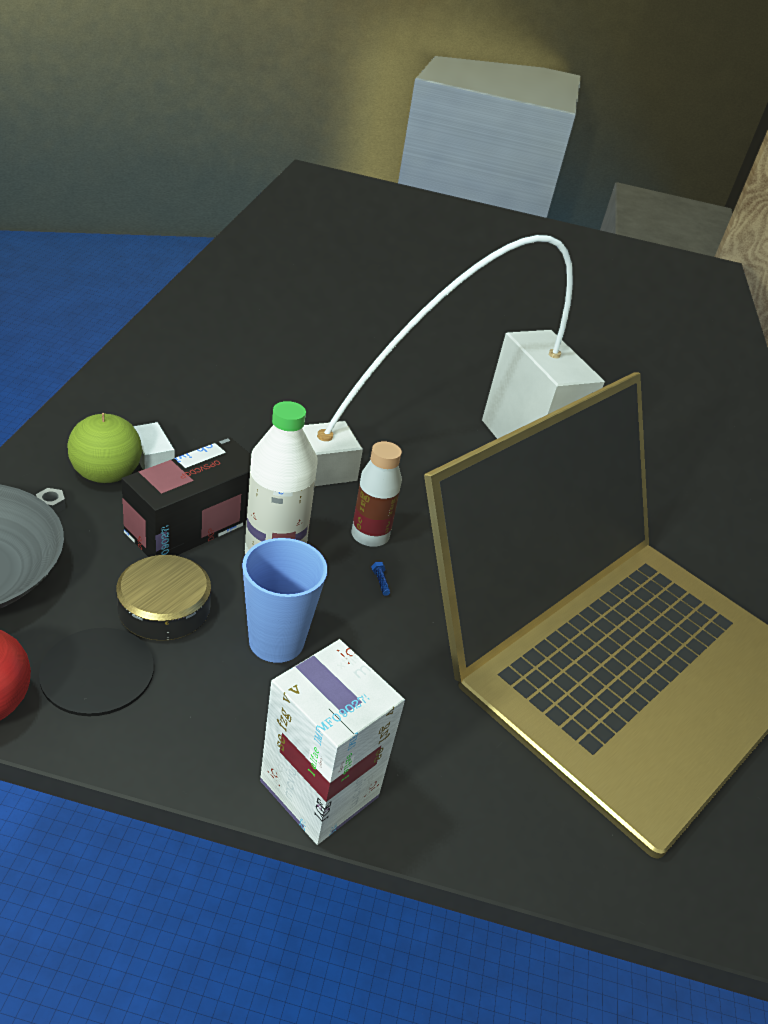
Operator: How far does the cup at x=277, y=612 lie from the point of view of this shot?
Robot: Around 73 centimeters.
Operator: How far does the block at x=154, y=445 lie from the point of view of this shot?
Robot: Around 96 centimeters.
Operator: How far does the bottle at x=281, y=479 lie from the point of view of this shot?
Robot: Around 80 centimeters.
Operator: How far does the box at x=328, y=738 lie from the point of view of this shot?
Robot: Around 58 centimeters.
Operator: How far does the surface at x=363, y=138 lie from the point of view of this shot?
Robot: Around 339 centimeters.
Operator: How far does the surface at x=475, y=932 lie from the point of view of this shot?
Robot: Around 147 centimeters.
